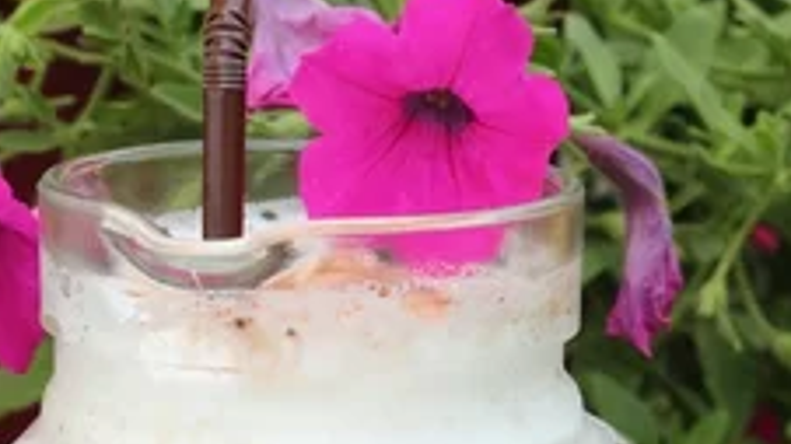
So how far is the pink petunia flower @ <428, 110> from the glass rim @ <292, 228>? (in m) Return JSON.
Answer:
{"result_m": 0.029}
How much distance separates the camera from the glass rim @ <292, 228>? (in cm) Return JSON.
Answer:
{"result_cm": 50.4}
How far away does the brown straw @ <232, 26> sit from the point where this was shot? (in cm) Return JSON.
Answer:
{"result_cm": 51.7}
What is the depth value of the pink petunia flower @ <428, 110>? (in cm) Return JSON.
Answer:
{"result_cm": 52.1}
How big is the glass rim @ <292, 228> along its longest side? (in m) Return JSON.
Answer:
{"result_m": 0.068}
